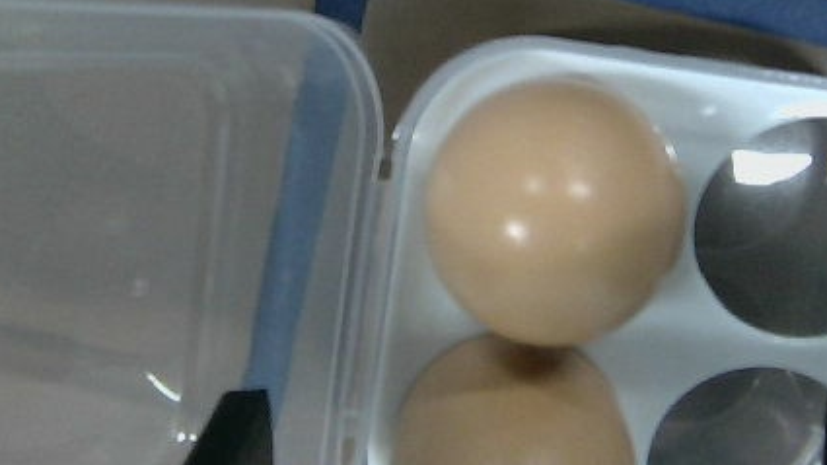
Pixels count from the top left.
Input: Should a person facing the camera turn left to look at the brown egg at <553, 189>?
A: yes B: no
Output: A
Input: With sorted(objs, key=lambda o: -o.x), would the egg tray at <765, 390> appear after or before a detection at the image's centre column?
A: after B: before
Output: B
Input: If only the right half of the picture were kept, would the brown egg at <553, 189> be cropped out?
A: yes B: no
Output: B
